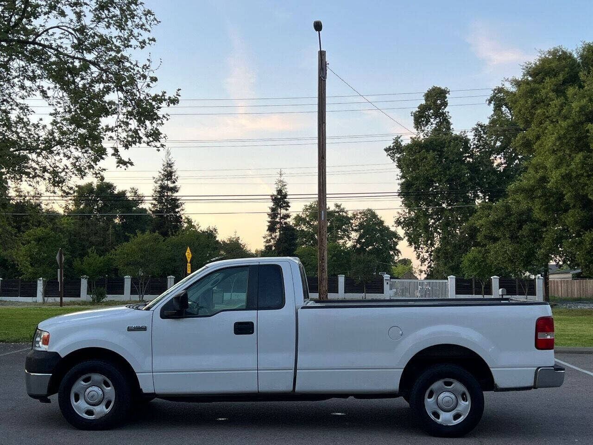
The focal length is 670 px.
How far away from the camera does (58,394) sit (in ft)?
24.1

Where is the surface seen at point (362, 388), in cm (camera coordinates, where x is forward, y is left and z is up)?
(716, -70, -178)

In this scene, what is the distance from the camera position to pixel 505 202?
1599 inches

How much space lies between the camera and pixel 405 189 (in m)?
52.4

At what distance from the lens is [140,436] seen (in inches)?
281

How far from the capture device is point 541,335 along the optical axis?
277 inches

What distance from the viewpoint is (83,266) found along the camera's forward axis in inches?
2172

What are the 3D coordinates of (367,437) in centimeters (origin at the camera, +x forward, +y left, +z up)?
(717, -77, -231)

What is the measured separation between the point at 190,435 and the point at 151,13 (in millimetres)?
15242

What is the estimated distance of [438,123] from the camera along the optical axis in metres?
53.8

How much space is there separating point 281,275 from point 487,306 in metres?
2.27

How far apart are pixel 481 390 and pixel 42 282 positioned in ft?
162

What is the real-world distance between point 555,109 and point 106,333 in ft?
109

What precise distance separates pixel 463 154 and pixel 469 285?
10223 millimetres

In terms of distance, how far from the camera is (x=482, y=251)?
1661 inches

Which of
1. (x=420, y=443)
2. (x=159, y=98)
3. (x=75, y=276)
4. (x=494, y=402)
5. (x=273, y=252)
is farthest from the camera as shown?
(x=273, y=252)

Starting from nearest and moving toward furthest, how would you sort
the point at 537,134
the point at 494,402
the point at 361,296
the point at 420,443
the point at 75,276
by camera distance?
the point at 420,443 → the point at 494,402 → the point at 537,134 → the point at 361,296 → the point at 75,276

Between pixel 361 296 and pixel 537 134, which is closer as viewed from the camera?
pixel 537 134

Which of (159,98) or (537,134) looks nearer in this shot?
(159,98)

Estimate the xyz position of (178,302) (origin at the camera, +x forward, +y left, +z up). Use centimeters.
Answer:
(718, 127, -86)

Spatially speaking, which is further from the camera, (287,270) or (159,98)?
(159,98)

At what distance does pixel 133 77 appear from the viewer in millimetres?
18828

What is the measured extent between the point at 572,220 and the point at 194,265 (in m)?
29.1
